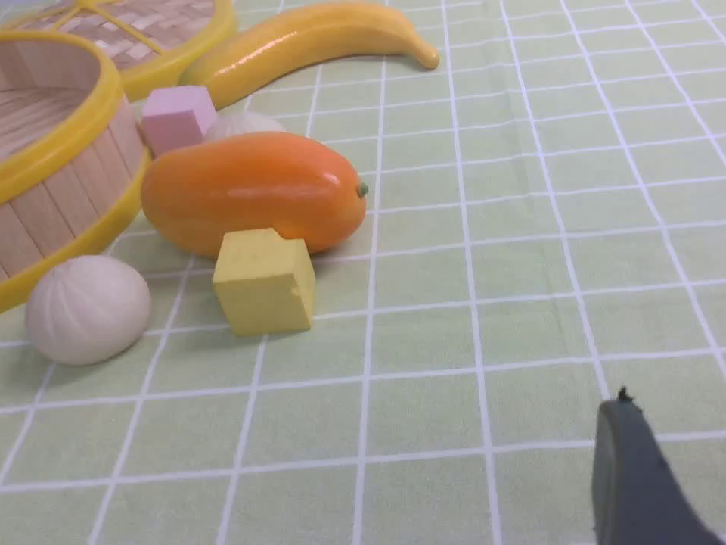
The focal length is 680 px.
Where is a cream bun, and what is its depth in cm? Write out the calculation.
Position in the image: (88, 308)
Edges: (85, 255), (91, 363)
Apparent size = √((91 - 85)² + (363 - 255)²) = 108 px
Real size ≈ 4.8 cm
Distance = focal length · real size / apparent size = 680 · 4.8 / 108 = 30.2 cm
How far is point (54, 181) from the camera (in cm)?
33.6
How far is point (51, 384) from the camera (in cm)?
30.2
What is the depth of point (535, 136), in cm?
40.7
